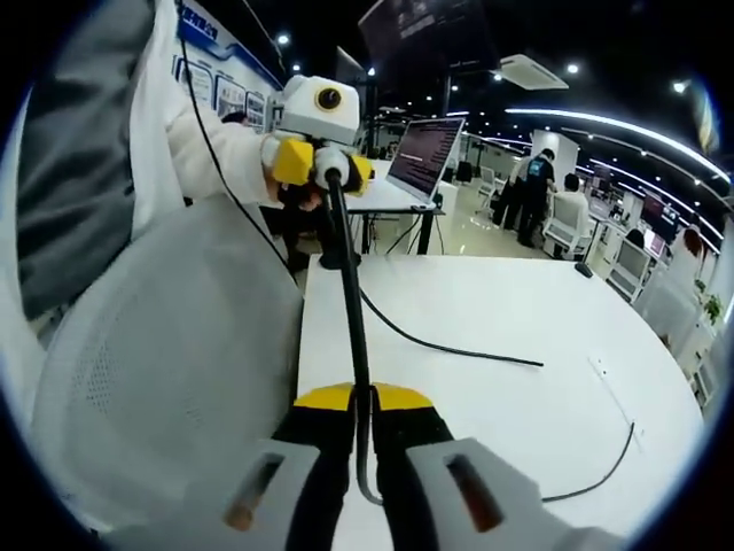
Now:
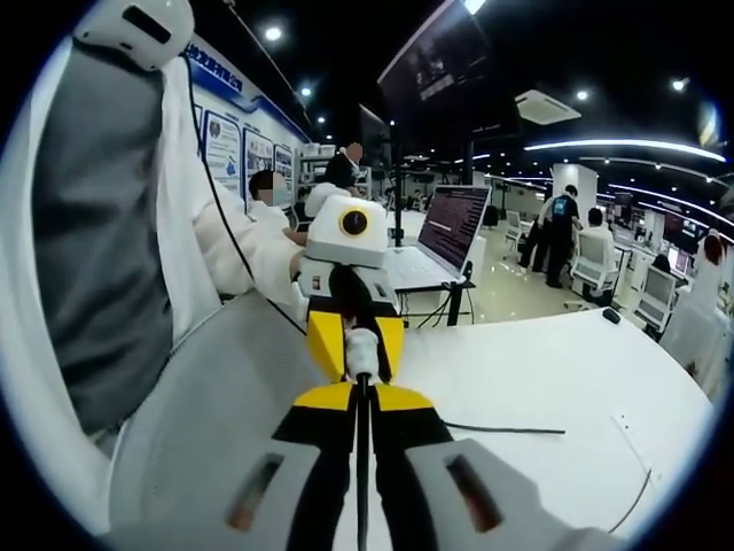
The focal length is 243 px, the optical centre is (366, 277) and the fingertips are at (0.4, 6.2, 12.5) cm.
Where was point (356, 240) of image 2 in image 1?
[329, 115]
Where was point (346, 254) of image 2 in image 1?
[319, 127]
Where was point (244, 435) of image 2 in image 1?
[199, 343]
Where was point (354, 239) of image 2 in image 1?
[328, 113]
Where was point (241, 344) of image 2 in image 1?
[203, 244]
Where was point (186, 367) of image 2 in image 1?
[142, 257]
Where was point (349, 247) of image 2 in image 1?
[322, 121]
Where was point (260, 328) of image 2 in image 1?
[225, 234]
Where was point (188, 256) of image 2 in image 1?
[157, 151]
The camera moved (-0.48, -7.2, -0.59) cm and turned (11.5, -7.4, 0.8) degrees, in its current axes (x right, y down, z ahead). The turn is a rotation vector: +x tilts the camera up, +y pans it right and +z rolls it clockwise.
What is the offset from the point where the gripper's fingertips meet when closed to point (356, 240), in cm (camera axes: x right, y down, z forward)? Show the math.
Same point in image 1: (329, 115)
Lens distortion: too large to triangulate
Estimated depth ~ 21.6 cm
Right of the camera ~ -1.0 cm
Down from the camera ~ -3.4 cm
From the fingertips = (right, down, depth) - fingertips = (-1.0, -3.4, 21.6) - (0.4, 6.2, 12.5) = (-1.4, -9.6, 9.1) cm
Is that point where the fingertips would close? no
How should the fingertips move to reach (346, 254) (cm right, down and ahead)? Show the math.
Same point in image 1: (319, 127)
Lens distortion: too large to triangulate
Estimated depth ~ 21.8 cm
Right of the camera = (x - centre x) * depth / focal length = (346 - 366) * 21.8 / 243 = -1.8 cm
Down from the camera = (y - centre y) * depth / focal length = (254 - 277) * 21.8 / 243 = -2.1 cm
From the fingertips = (right, down, depth) - fingertips = (-1.8, -2.1, 21.8) - (0.4, 6.2, 12.5) = (-2.2, -8.3, 9.3) cm
Is that point where the fingertips would close? no
